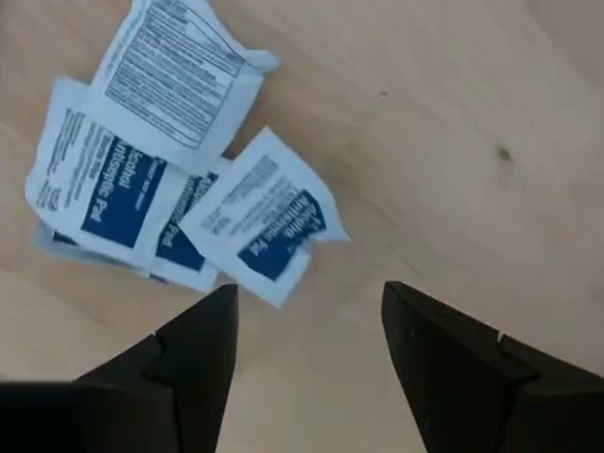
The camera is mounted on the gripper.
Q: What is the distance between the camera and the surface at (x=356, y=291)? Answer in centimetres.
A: 16.8 cm.
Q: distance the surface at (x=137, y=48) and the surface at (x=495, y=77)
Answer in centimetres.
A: 12.2 cm.
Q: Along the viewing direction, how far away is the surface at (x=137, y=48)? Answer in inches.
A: 5.0 in.
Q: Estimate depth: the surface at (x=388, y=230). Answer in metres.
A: 0.161 m.
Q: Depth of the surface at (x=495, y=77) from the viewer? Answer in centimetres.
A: 14.8 cm.
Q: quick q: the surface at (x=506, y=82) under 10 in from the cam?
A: Yes.
